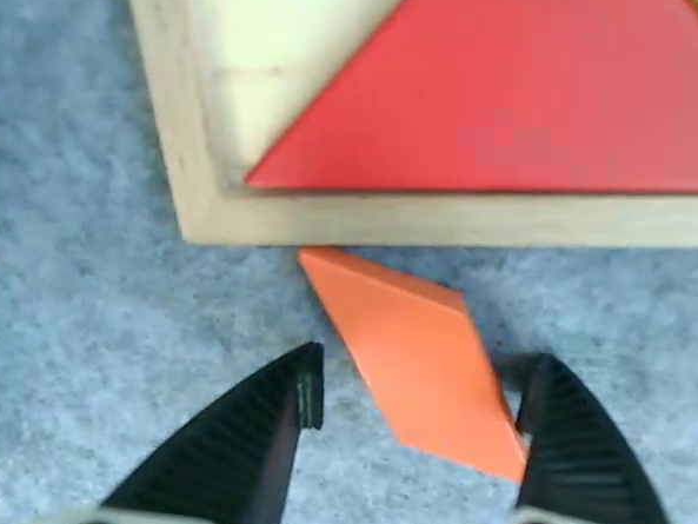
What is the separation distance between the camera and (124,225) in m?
0.113

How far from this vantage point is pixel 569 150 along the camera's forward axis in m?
0.084

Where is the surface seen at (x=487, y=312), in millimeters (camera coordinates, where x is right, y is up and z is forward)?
(29, -11, 111)

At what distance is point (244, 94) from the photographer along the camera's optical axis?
93mm

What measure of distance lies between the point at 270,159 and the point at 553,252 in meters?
0.057

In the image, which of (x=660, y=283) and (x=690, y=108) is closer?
(x=690, y=108)

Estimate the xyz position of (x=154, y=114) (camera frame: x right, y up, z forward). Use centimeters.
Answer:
(-3.3, 2.5, 9.2)

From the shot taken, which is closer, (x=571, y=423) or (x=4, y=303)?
(x=571, y=423)

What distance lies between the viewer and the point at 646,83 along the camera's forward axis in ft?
0.257

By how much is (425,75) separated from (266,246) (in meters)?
0.048

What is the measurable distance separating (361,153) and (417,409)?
0.061 meters

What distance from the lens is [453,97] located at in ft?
0.273

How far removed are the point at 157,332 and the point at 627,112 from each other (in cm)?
10.5

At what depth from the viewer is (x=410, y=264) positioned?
108 millimetres

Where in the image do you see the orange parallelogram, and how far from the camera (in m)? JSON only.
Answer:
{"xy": [419, 365], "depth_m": 0.112}

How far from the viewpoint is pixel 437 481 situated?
0.439 feet

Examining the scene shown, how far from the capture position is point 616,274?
0.103 m

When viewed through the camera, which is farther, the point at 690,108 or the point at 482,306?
the point at 482,306
